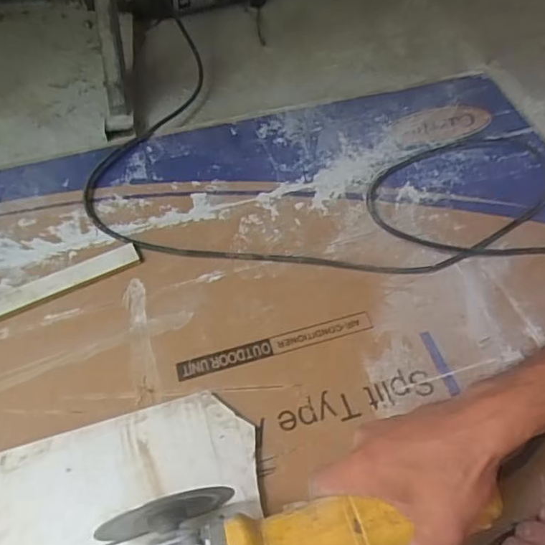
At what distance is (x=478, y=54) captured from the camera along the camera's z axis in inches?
31.89

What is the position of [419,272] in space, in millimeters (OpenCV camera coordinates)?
(162, -2, 579)

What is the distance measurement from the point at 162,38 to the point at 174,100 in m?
0.12

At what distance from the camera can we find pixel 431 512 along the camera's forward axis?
1.141 feet

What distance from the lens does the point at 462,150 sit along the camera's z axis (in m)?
0.68

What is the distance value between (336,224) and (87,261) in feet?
0.93

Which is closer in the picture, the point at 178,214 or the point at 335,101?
the point at 178,214

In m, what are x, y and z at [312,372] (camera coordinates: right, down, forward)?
(0.039, 0.096, 0.518)

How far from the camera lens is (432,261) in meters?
0.59

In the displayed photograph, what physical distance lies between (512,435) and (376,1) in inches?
32.87

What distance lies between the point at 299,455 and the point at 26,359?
0.28 m

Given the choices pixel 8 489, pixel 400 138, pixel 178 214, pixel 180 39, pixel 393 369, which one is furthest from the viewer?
pixel 180 39

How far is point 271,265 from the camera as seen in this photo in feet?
1.90

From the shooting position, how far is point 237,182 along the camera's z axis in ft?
2.12

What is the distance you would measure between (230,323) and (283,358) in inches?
2.65

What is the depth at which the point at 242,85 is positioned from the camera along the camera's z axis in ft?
2.55

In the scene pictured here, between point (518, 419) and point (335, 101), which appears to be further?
point (335, 101)

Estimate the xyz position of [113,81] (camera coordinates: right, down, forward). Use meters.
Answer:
(-0.214, -0.258, 0.690)

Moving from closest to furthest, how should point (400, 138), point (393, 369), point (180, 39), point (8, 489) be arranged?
point (8, 489) → point (393, 369) → point (400, 138) → point (180, 39)

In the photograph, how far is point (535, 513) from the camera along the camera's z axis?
451mm

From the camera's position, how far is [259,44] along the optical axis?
0.83 m

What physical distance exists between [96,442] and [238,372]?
139 millimetres
